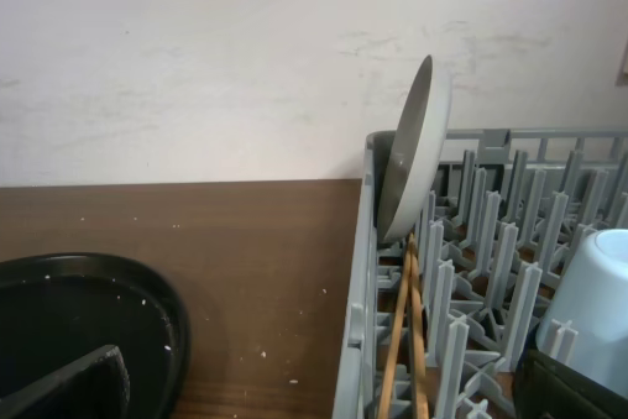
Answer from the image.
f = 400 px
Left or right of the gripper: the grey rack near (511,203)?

right

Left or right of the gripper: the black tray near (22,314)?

left

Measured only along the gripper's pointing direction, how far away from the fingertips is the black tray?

23.7 centimeters

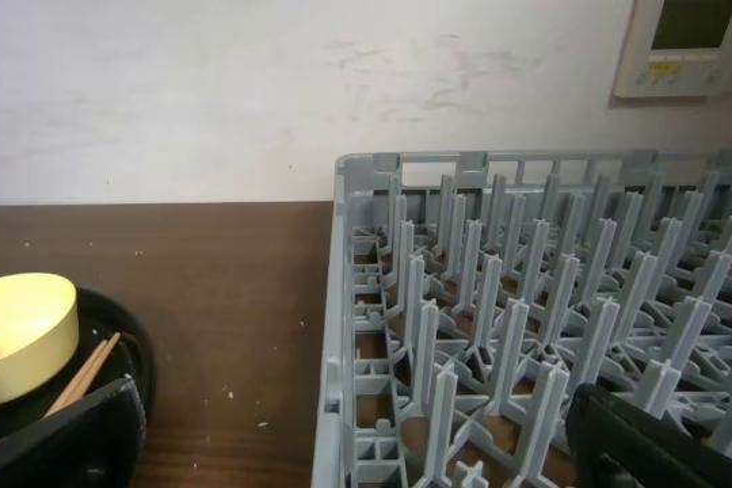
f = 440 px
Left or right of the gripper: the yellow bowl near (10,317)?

left

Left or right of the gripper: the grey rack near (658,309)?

right

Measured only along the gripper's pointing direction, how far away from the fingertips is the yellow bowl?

23.5 centimeters

